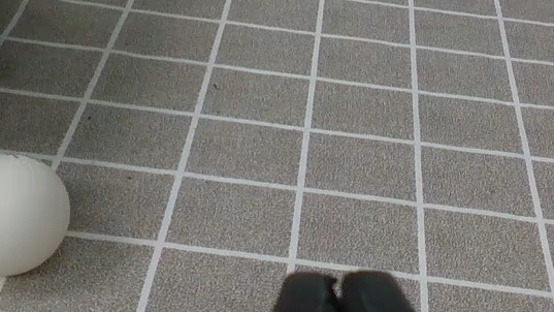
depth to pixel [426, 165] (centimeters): 39.2
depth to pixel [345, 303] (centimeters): 10.6
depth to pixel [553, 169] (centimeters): 39.9
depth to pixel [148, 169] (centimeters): 37.7
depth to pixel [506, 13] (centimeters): 49.8
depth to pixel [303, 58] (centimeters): 44.8
